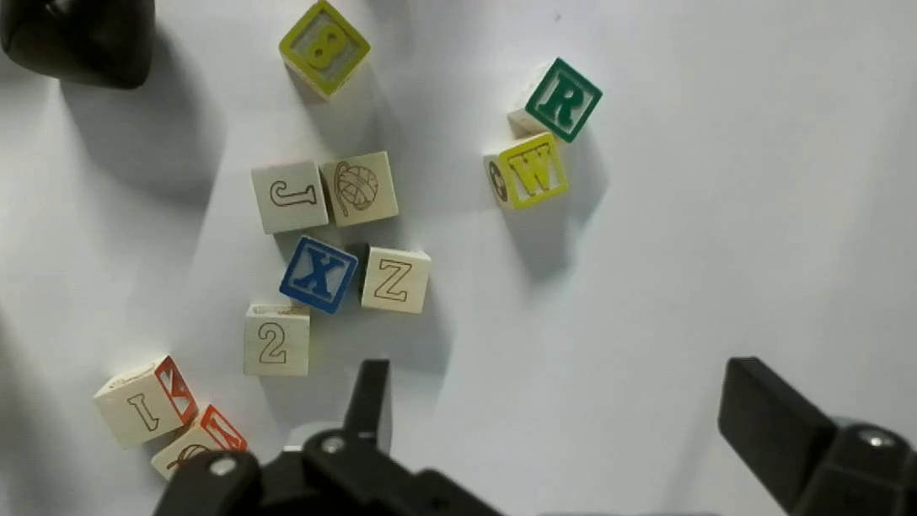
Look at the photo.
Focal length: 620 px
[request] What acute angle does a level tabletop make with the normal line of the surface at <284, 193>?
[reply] approximately 89 deg
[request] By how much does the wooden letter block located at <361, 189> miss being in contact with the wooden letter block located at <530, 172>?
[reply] approximately 50 mm
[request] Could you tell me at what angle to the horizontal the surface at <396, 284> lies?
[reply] approximately 1 deg
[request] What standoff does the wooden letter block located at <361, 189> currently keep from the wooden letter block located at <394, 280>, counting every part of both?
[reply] approximately 13 mm
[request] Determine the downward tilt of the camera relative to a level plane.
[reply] approximately 76 deg
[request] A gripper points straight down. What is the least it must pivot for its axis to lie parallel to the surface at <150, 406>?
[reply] approximately 90 deg
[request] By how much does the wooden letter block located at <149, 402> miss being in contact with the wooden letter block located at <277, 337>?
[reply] approximately 34 mm
